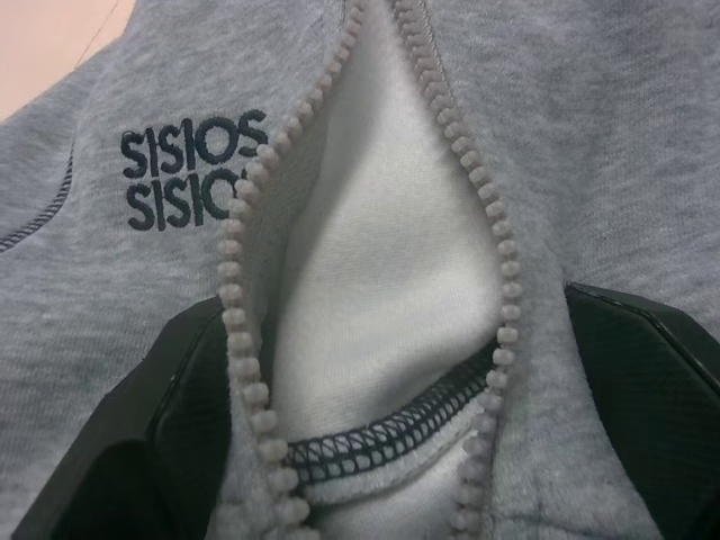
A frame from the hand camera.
Could you estimate how far the parted zipper teeth at pixel column 231, row 271 is from the camera (centimeters)? No need to be exact. Answer: 8 centimetres.
does the point at column 336, row 218 sit closer to the lens than the point at column 81, row 113 does
(yes/no) Answer: Yes.
Please tell me the depth of the dark chest logo at pixel column 192, row 168 as seen from the camera. (in centimeters) No need to be exact. Answer: 10 centimetres.
Which is closer to the camera if you compare the point at column 506, row 74 and the point at column 651, row 375? Answer: The point at column 651, row 375.
dist the point at column 506, row 74 to the point at column 336, row 218 (centimeters)? No need to be exact. Answer: 5 centimetres.
